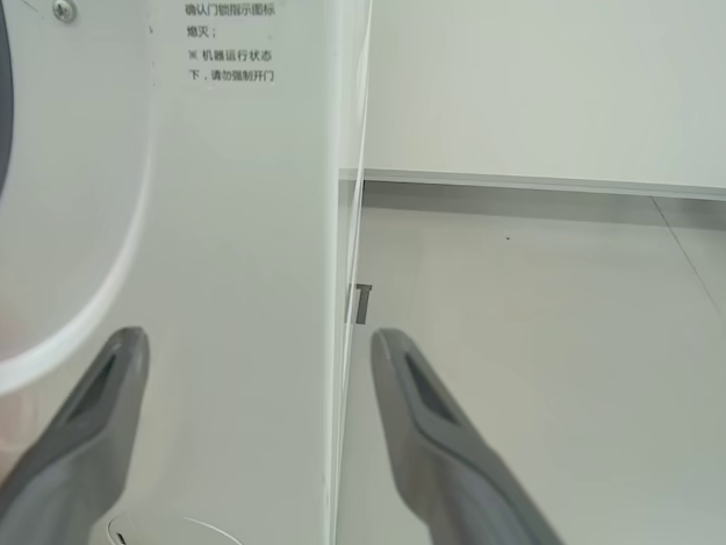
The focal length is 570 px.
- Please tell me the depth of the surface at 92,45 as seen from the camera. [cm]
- Looks like 20.2 centimetres.
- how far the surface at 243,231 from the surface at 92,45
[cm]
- My estimate is 8.8 centimetres.
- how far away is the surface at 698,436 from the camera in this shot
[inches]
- Around 25.5 inches.
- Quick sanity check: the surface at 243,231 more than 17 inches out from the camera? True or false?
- false
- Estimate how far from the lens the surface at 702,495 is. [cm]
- 58.7 centimetres or so.
